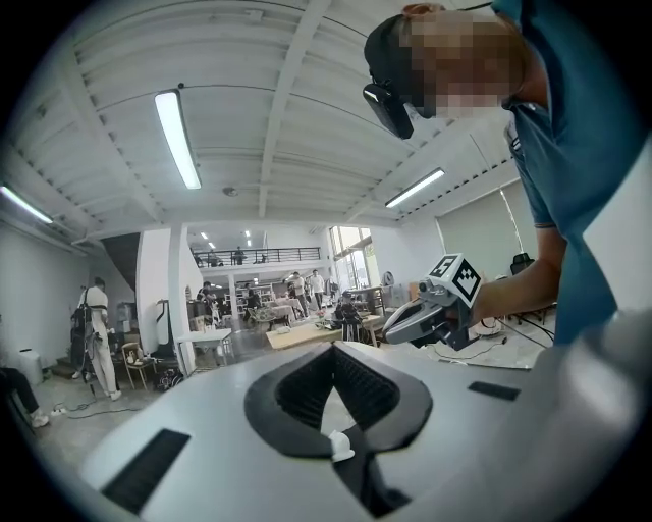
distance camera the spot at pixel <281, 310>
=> around 3.29 meters
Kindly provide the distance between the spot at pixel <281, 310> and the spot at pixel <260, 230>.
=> around 2.61 meters
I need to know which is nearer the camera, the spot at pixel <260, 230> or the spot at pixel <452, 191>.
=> the spot at pixel <452, 191>
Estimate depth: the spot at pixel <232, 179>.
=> around 1.83 meters
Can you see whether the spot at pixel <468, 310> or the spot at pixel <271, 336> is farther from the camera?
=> the spot at pixel <271, 336>
